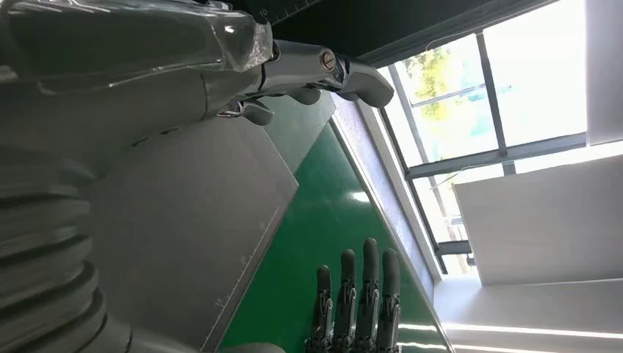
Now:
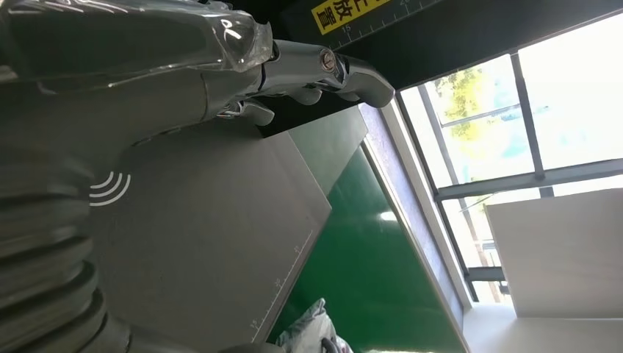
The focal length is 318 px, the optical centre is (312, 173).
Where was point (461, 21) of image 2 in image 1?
out of view
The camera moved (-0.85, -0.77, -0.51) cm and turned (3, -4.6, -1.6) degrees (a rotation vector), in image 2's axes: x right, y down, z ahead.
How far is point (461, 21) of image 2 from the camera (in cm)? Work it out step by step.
In image 1: out of view, so can't triangulate
Depth: about 16.9 cm
